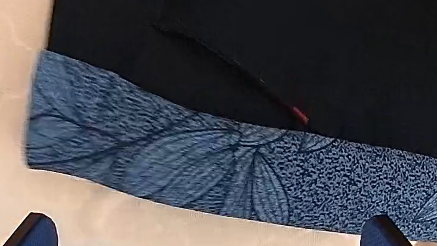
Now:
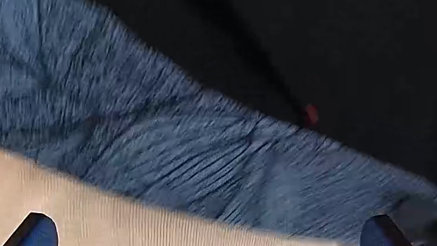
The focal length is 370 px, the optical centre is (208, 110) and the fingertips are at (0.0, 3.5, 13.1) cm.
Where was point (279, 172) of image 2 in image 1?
[264, 171]
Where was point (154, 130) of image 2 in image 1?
[161, 148]
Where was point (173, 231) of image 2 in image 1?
[210, 224]
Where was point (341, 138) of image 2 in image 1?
[334, 133]
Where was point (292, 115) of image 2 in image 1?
[283, 120]
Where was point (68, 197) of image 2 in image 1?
[122, 204]
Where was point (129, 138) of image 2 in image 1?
[144, 156]
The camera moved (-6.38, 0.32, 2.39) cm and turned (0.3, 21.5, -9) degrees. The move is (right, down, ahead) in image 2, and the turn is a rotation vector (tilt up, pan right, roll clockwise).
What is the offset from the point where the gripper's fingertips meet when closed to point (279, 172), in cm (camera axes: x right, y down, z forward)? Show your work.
Match in image 1: (264, 171)
Lens distortion: small
With the camera's turn undone = (264, 171) rotated by (-0.3, -21.5, 9) degrees = (113, 171)
Shift in x = 113 - 279 = -166 px
Pixels from centre = 113 - 208 = -95 px
Depth = (focal length * move right - pixels from centre * move ahead) / shift = (370 * (-6.38) - (-95) * 2.39) / (-166) = (-2360.6 - (-227.05)) / (-166) = -2133.55 / (-166) = 12.9 cm
Right of the camera = (x - centre x) * depth / focal length = (279 - 208) * 12.9 / 370 = 2.5 cm
Down from the camera = (y - centre y) * depth / focal length = (172 - 110) * 12.9 / 370 = 2.2 cm
Offset = (right, down, depth) - fingertips = (2.5, 2.2, 12.9) - (0.0, 3.5, 13.1) = (2.5, -1.3, -0.2) cm
Between the fingers? maybe
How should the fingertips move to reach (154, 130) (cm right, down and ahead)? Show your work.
Match in image 1: (161, 148)
Lens distortion: small
With the camera's turn undone = (161, 148) rotated by (-0.3, -21.5, 9) degrees = (-1, 134)
Shift in x = -1 - 154 = -155 px
Pixels from centre = -1 - 208 = -209 px
Depth = (focal length * move right - pixels from centre * move ahead) / shift = (370 * (-6.38) - (-209) * 2.39) / (-155) = (-2360.6 - (-499.51)) / (-155) = -1861.09 / (-155) = 12.0 cm
Right of the camera = (x - centre x) * depth / focal length = (154 - 208) * 12.0 / 370 = -1.8 cm
Down from the camera = (y - centre y) * depth / focal length = (130 - 110) * 12.0 / 370 = 0.6 cm
Offset = (right, down, depth) - fingertips = (-1.8, 0.6, 12.0) - (0.0, 3.5, 13.1) = (-1.8, -2.9, -1.1) cm
Between the fingers? no
